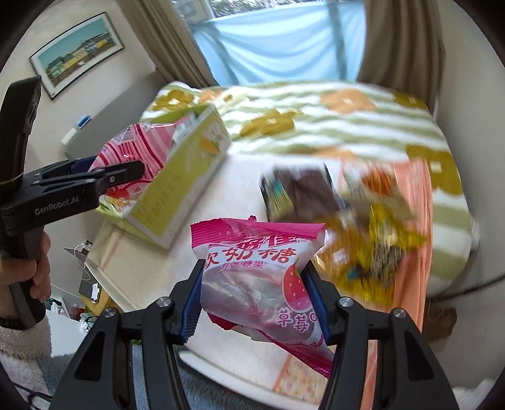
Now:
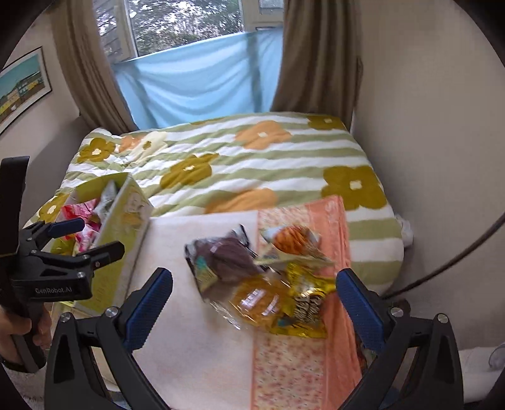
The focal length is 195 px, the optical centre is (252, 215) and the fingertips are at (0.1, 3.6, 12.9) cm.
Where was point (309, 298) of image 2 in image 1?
[390, 249]
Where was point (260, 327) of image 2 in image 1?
[327, 275]
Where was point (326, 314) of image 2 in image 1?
[398, 278]
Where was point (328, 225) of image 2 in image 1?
[411, 186]
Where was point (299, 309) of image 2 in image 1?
[376, 260]
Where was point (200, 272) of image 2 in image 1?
[277, 199]
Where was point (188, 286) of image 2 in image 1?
[257, 217]
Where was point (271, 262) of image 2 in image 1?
[355, 199]
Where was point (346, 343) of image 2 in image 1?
[415, 310]
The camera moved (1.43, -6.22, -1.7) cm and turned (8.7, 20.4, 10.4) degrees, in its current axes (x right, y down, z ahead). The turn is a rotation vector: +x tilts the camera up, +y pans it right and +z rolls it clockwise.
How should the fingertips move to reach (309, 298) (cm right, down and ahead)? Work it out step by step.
Match in image 1: (390, 249)
Lens distortion: too large to triangulate
Depth by eye ≈ 21.8 cm
Right of the camera ≈ 7.1 cm
Down from the camera ≈ 10.3 cm
From the fingertips = (right, down, depth) - fingertips = (7.1, 10.3, 21.8) - (0.1, 3.6, 12.9) = (7.0, 6.7, 8.9) cm
Between the fingers? no
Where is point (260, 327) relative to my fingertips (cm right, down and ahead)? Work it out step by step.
Match in image 1: (327, 275)
Lens distortion: too large to triangulate
Depth by eye ≈ 24.1 cm
Right of the camera ≈ 1.2 cm
Down from the camera ≈ 15.8 cm
From the fingertips = (right, down, depth) - fingertips = (1.2, 15.8, 24.1) - (0.1, 3.6, 12.9) = (1.1, 12.2, 11.2) cm
Between the fingers? no
